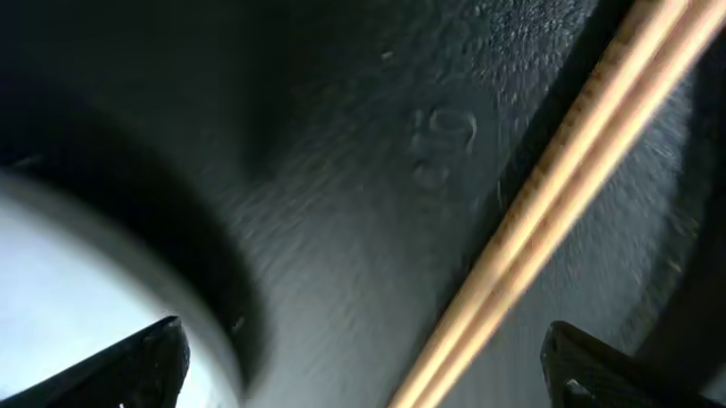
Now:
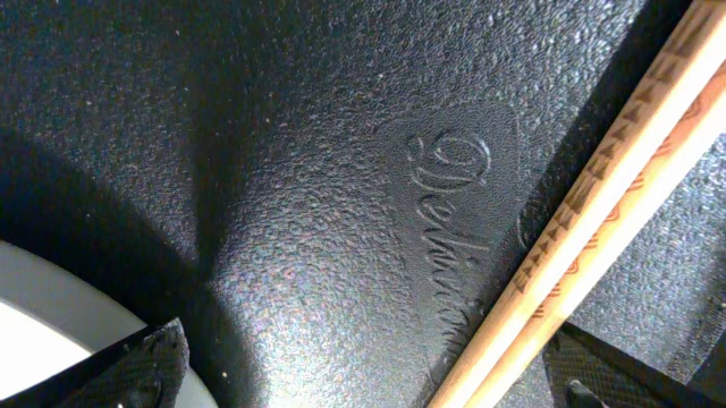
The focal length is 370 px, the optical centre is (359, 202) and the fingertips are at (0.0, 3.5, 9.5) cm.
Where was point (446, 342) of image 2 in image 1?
[436, 296]
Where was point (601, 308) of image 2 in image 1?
[569, 266]
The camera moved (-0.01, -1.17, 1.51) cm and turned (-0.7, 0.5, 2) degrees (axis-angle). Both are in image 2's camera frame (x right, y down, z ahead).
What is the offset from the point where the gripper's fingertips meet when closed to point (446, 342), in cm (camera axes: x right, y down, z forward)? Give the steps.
Same point in image 1: (436, 296)
Lens distortion: small
Corrected for the turn = (436, 296) rotated by (0.7, -0.5, -2) degrees = (436, 288)
Shift in y = 288 - 342 = -54 px
Pixels from centre = 288 - 202 = 86 px
Depth = (focal length × move down - pixels from centre × move ahead) / shift = (370 × (-1.17) - 86 × 1.51) / (-54) = (-432.9 - 129.86) / (-54) = -562.76 / (-54) = 10.4 cm
Right of the camera = (x - centre x) × depth / focal length = (446 - 359) × 10.4 / 370 = 2.4 cm
Down from the camera = (y - centre y) × depth / focal length = (342 - 202) × 10.4 / 370 = 3.9 cm
From the fingertips = (right, down, depth) - fingertips = (2.4, 3.9, 10.4) - (0.0, 3.5, 9.5) = (2.4, 0.4, 0.9) cm
Would closing now pinch that exact spot? maybe
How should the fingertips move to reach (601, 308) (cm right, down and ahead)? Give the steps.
Same point in image 1: (569, 266)
Lens distortion: small
Corrected for the turn = (569, 266) rotated by (0.7, -0.5, -2) degrees = (566, 254)
Shift in y = 254 - 308 = -54 px
Pixels from centre = 254 - 202 = 52 px
Depth = (focal length × move down - pixels from centre × move ahead) / shift = (370 × (-1.17) - 52 × 1.51) / (-54) = (-432.9 - 78.52) / (-54) = -511.42 / (-54) = 9.5 cm
Right of the camera = (x - centre x) × depth / focal length = (601 - 359) × 9.5 / 370 = 6.2 cm
Down from the camera = (y - centre y) × depth / focal length = (308 - 202) × 9.5 / 370 = 2.7 cm
From the fingertips = (right, down, depth) - fingertips = (6.2, 2.7, 9.5) - (0.0, 3.5, 9.5) = (6.2, -0.8, 0.0) cm
Would closing now pinch that exact spot? no
